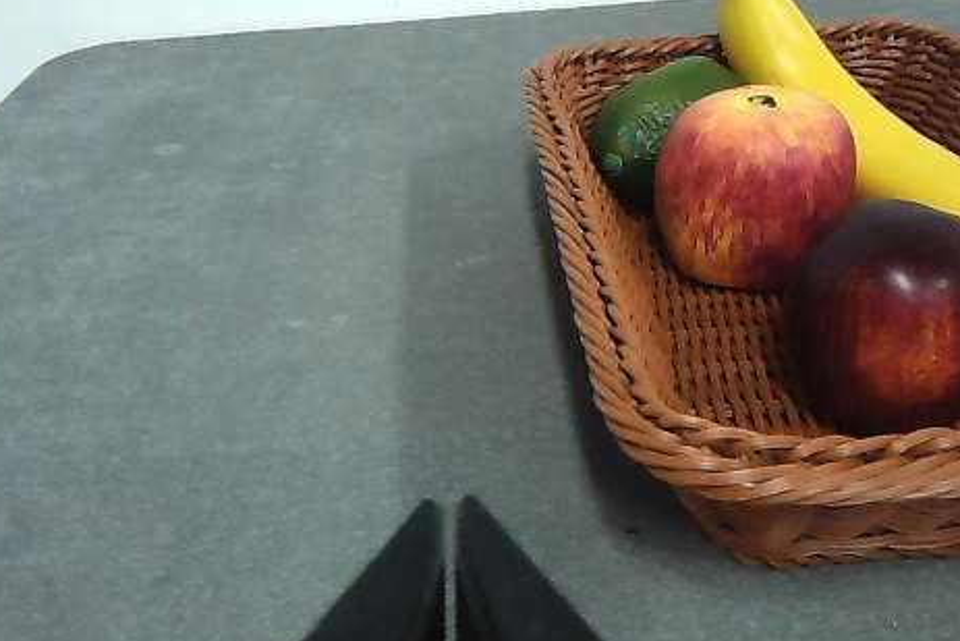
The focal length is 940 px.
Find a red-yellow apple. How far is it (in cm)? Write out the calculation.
Location: (755, 169)
Edges: (755, 86), (755, 287)
Size in the image = 287 - 86 = 201 px
Physical size ~ 7.2 cm
Depth = focal length * physical size / size in the image = 940 * 7.2 / 201 = 33.7 cm
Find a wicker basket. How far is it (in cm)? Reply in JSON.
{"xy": [687, 355], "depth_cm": 32.1}
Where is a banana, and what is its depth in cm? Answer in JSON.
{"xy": [774, 44], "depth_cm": 39.1}
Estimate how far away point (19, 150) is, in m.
0.540
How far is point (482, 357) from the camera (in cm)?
34.7
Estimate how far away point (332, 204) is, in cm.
45.6
